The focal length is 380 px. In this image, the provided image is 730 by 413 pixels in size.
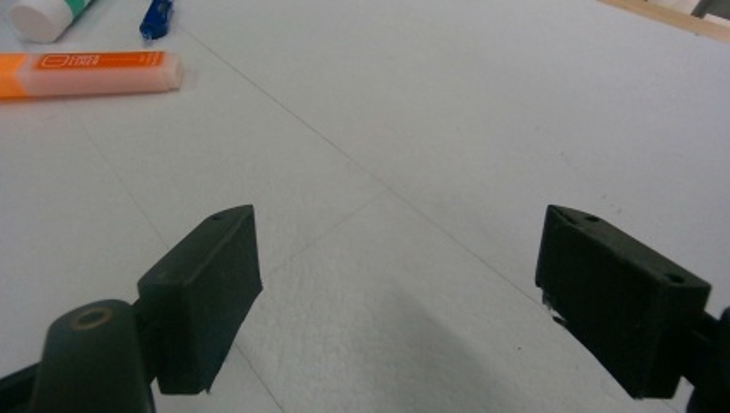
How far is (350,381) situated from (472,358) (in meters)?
0.04

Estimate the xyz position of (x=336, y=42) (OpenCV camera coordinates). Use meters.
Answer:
(-0.020, -0.117, 0.267)

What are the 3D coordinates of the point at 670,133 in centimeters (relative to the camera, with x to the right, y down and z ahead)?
(18.0, -4.3, 21.8)

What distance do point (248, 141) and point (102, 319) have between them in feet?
0.48

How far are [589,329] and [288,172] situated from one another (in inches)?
5.62

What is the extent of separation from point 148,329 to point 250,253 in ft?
0.10

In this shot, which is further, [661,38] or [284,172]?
[661,38]

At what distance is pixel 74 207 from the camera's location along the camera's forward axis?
167 millimetres

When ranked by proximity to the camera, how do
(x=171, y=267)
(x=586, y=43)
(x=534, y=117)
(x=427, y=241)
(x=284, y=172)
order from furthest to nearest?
(x=586, y=43) > (x=534, y=117) > (x=284, y=172) > (x=427, y=241) > (x=171, y=267)

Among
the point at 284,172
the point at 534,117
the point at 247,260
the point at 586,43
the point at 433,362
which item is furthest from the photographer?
the point at 586,43

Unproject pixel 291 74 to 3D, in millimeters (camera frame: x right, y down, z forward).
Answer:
(-46, -84, 239)

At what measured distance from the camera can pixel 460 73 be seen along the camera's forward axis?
0.814 ft

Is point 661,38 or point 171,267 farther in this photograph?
point 661,38

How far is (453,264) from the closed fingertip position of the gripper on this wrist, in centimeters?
5.6

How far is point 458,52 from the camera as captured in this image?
0.27 m

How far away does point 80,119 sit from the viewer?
204 mm

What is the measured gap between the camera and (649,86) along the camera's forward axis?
0.25 metres

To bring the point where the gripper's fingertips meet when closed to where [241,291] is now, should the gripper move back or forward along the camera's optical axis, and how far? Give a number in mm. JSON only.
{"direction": "back", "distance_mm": 25}

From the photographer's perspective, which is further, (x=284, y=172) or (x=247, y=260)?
(x=284, y=172)

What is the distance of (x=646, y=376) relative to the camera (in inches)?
2.67

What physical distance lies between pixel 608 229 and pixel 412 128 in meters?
0.14

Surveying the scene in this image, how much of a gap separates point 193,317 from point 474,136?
17.9 cm

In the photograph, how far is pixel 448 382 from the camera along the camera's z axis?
0.418ft

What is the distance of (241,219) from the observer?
0.09 metres

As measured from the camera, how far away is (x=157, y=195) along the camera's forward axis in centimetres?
17.4

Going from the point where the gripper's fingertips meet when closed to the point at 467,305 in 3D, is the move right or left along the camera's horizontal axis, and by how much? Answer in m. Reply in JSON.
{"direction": "right", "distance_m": 0.031}

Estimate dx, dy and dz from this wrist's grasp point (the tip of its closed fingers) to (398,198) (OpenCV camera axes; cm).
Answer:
(0.7, -1.0, 6.5)
